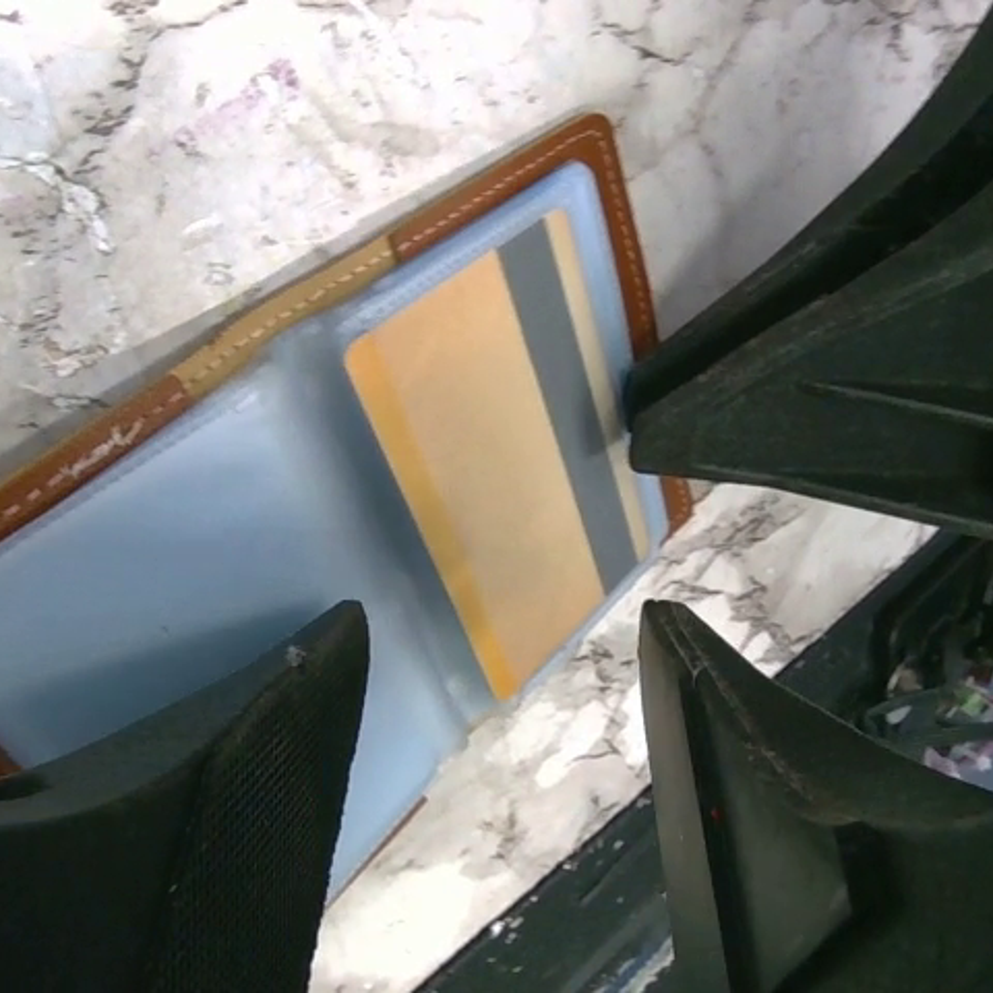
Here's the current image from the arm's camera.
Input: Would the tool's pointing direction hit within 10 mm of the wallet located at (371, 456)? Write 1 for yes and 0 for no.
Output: 0
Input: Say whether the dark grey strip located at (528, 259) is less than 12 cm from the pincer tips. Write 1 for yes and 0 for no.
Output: 1
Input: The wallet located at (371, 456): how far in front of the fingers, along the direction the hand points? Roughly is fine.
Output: 0.02 m.
